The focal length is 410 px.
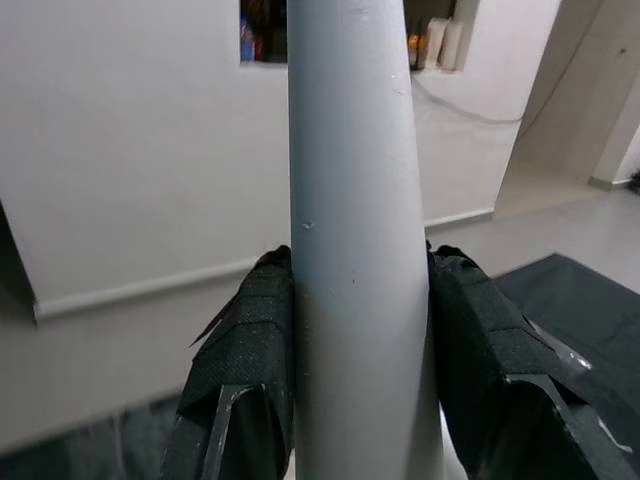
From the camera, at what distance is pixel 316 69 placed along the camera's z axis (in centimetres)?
9.1

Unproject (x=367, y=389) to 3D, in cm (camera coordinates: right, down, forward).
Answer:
(0.9, 2.9, 7.9)

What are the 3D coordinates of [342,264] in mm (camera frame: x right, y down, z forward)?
(5, 5, 83)

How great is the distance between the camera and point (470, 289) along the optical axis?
7.7 centimetres

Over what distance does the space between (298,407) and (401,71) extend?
77 millimetres

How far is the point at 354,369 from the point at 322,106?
0.183 ft

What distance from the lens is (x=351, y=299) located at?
81 mm

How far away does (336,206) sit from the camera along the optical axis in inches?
3.36

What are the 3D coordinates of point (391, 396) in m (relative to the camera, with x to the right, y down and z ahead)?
(0.014, 0.031, 0.079)

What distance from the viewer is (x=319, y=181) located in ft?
0.286

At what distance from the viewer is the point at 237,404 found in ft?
0.190

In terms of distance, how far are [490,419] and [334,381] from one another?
3.0 cm

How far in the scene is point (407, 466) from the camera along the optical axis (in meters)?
0.078

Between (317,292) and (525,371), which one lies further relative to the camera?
(317,292)

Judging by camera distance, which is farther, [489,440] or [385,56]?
[385,56]

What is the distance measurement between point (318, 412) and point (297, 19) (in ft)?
0.285

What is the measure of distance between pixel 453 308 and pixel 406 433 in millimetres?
26

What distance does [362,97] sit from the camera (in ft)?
0.290

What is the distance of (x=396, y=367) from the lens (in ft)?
0.262

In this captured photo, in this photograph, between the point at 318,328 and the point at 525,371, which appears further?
the point at 318,328
